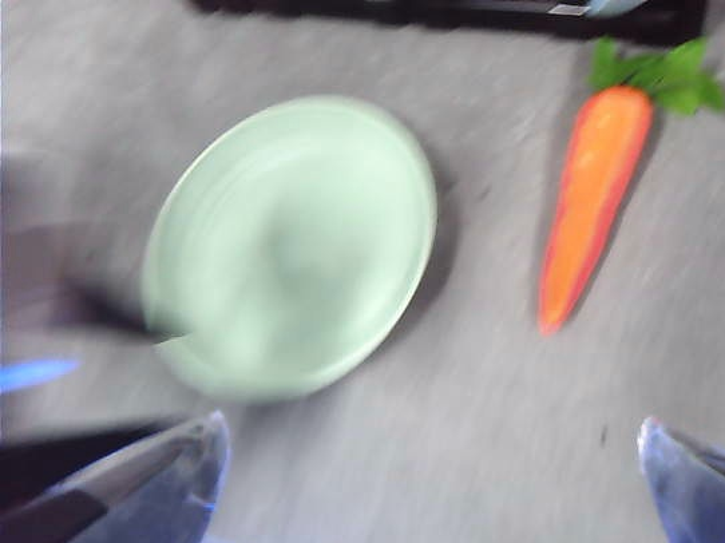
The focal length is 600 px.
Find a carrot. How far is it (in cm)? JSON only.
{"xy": [595, 201], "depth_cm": 33.9}
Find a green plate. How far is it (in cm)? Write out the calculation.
Pixel: (288, 246)
Edges: (171, 368), (409, 131)
Size in pixels = sqrt((409 - 171)**2 + (368 - 131)**2) = 336 px
Real size ~ 22.7 cm
Depth = focal length * real size / size in pixels = 600 * 22.7 / 336 = 40.5 cm
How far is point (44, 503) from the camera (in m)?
0.090
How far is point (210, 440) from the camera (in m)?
0.116
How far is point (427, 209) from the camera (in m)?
0.372
